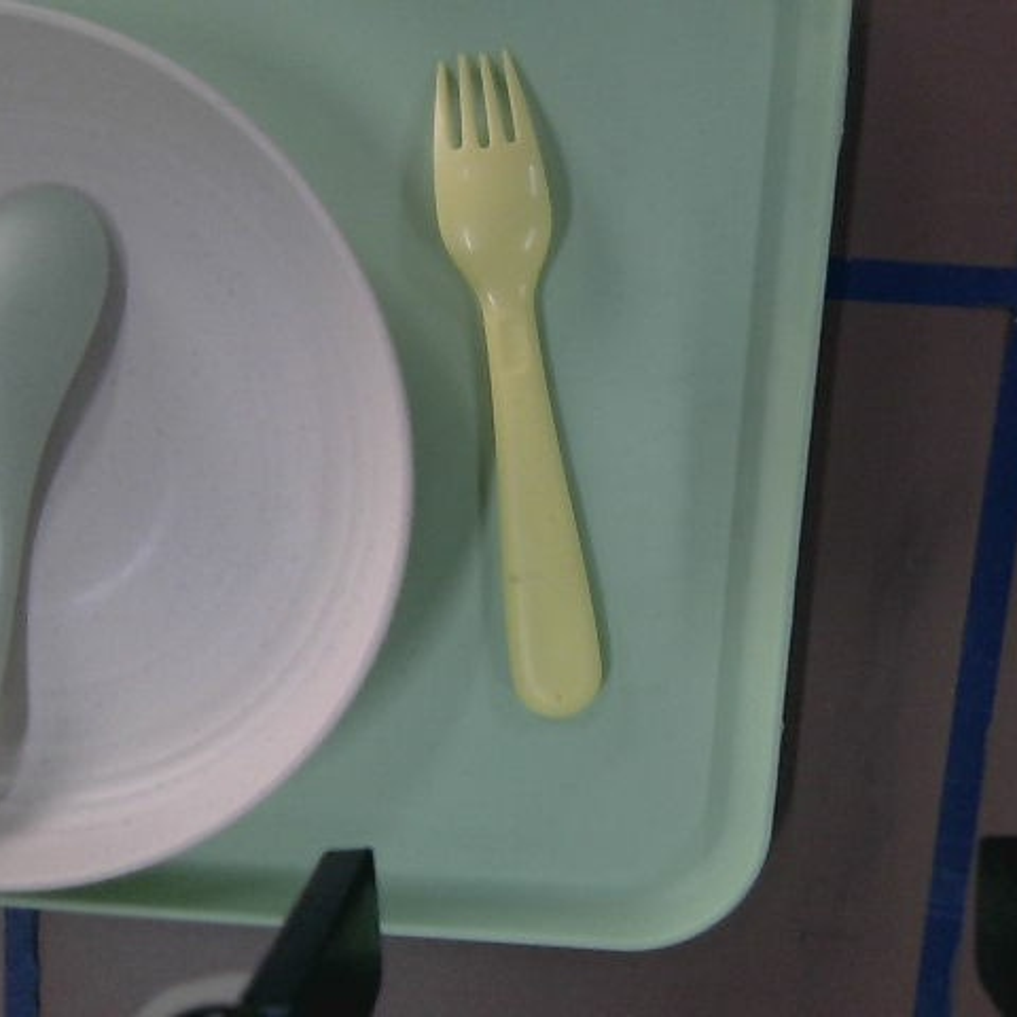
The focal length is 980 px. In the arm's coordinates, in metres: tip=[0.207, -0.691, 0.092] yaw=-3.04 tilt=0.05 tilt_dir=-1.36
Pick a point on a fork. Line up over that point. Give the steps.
Fork: at (492, 195)
Where the gripper would land: (650, 724)
Gap right in the image: about -0.034 m
Gap up in the image: about 0.127 m
Image right, in the arm's axes = (cos(yaw), sin(yaw)) = (cos(-3.04), sin(-3.04)) = (-0.995, -0.101)
Image up, in the arm's axes = (-sin(yaw), cos(yaw)) = (0.101, -0.995)
Move = gap right * image right + gap up * image up = -0.034 * (-0.995, -0.101) + 0.127 * (0.101, -0.995) = (0.047, -0.123) m
New position = tip + move = (0.207, -0.691) + (0.047, -0.123) = (0.254, -0.814) m
Length of the move = sqrt(0.047^2 + (-0.123)^2) = 0.132 m
Already lined up (within 0.02 m)? 0.132 >= 0.02, so no
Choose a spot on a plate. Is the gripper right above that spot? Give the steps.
Plate: at (219, 560)
Where the gripper would land: (650, 724)
Gap right in the image: about -0.105 m
Gap up in the image: about 0.045 m
Image right, in the arm's axes = (cos(yaw), sin(yaw)) = (cos(-3.04), sin(-3.04)) = (-0.995, -0.101)
Image up, in the arm's axes = (-sin(yaw), cos(yaw)) = (0.101, -0.995)
Move = gap right * image right + gap up * image up = -0.105 * (-0.995, -0.101) + 0.045 * (0.101, -0.995) = (0.109, -0.034) m
New position = tip + move = (0.207, -0.691) + (0.109, -0.034) = (0.316, -0.725) m
Length of the move = sqrt(0.109^2 + (-0.034)^2) = 0.114 m
Lined up (within 0.02 m)? 0.114 >= 0.02, so no
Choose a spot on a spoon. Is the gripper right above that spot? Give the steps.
Spoon: at (22, 306)
Where the gripper would land: (650, 724)
Gap right in the image: about -0.139 m
Gap up in the image: about 0.105 m
Image right, in the arm's axes = (cos(yaw), sin(yaw)) = (cos(-3.04), sin(-3.04)) = (-0.995, -0.101)
Image up, in the arm's axes = (-sin(yaw), cos(yaw)) = (0.101, -0.995)
Move = gap right * image right + gap up * image up = -0.139 * (-0.995, -0.101) + 0.105 * (0.101, -0.995) = (0.149, -0.090) m
New position = tip + move = (0.207, -0.691) + (0.149, -0.090) = (0.356, -0.781) m
Length of the move = sqrt(0.149^2 + (-0.090)^2) = 0.174 m
Lined up (within 0.02 m)? 0.174 >= 0.02, so no
